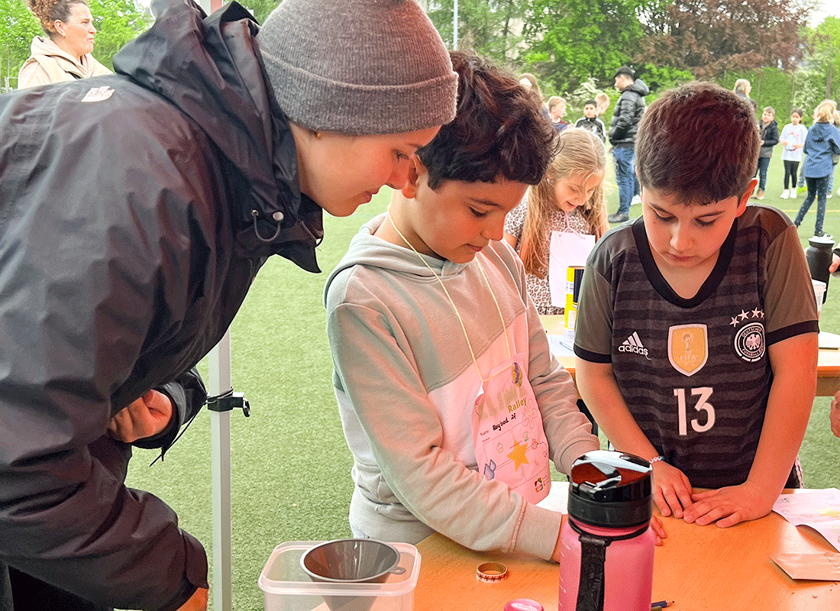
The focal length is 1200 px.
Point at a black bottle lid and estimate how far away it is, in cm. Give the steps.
Position in the image: (611, 489)
Edges: (569, 483), (650, 496)
Apparent span = √((650 - 569)² + (496 - 483)²) = 82 px
Real span ≈ 6.9 cm
Depth = focal length · real span / apparent span = 1200 · 6.9 / 82 = 101.0 cm
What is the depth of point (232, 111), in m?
1.058
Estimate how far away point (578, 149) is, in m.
2.859
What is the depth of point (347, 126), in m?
1.095
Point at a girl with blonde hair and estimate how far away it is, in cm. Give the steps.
Position in the image: (559, 208)
Edges: (528, 292), (590, 133)
Apparent span = √((590 - 528)² + (292 - 133)²) = 171 px
Real span ≈ 40.2 cm
Depth = focal length · real span / apparent span = 1200 · 40.2 / 171 = 282.1 cm
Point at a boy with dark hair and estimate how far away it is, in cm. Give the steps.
Position in the image: (455, 342)
Edges: (451, 535), (460, 56)
Apparent span = √((460 - 451)² + (535 - 56)²) = 479 px
Real span ≈ 55.1 cm
Depth = focal length · real span / apparent span = 1200 · 55.1 / 479 = 138.0 cm
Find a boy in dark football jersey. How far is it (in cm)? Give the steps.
Position in the image: (702, 318)
Edges: (689, 86), (712, 520)
Apparent span = √((712 - 689)² + (520 - 86)²) = 435 px
Real span ≈ 56.0 cm
Depth = focal length · real span / apparent span = 1200 · 56.0 / 435 = 154.5 cm
